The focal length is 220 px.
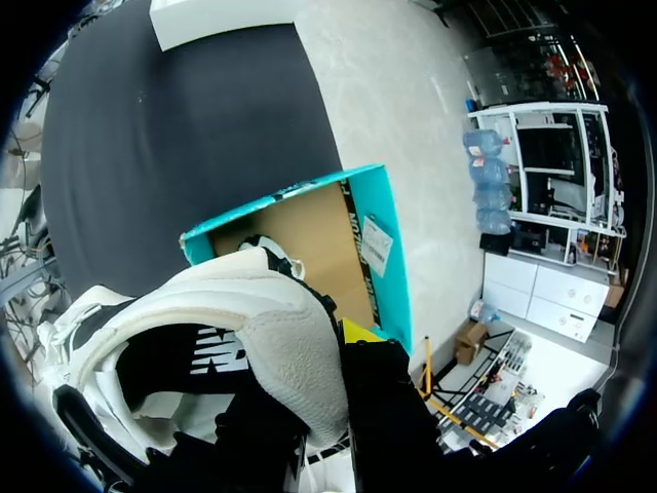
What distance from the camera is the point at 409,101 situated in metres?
1.41

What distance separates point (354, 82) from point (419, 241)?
1311mm

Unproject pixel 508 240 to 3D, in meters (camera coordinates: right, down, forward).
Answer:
(2.090, -0.017, 1.912)

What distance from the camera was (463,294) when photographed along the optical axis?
86.00 inches

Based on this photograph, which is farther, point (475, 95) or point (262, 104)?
point (475, 95)

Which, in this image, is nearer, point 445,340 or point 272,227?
point 272,227

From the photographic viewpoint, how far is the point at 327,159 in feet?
1.37

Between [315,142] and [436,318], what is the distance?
2228mm

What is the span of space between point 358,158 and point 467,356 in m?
2.79

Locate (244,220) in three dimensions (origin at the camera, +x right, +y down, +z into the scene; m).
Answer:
(-0.151, -0.039, 0.364)

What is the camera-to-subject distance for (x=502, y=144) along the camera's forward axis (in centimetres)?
148.3

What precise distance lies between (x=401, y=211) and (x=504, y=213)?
134.7cm

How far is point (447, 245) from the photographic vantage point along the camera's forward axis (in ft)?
6.07

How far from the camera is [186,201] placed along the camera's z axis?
31.8cm

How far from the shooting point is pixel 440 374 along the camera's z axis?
7.772 ft

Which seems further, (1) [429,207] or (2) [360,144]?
(1) [429,207]

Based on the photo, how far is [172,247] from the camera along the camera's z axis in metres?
0.32
